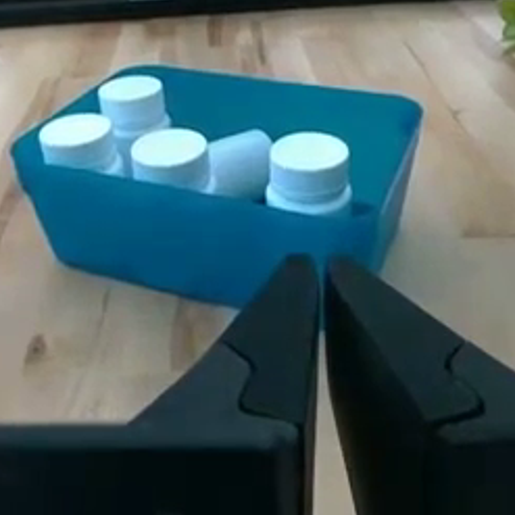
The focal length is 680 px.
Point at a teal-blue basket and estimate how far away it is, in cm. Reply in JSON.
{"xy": [194, 244], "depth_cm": 32.5}
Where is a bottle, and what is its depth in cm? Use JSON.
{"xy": [309, 190], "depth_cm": 30.4}
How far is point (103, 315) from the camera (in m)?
0.340
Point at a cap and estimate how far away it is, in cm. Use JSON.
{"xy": [130, 94], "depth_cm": 36.3}
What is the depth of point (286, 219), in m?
0.294
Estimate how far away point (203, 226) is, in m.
0.318
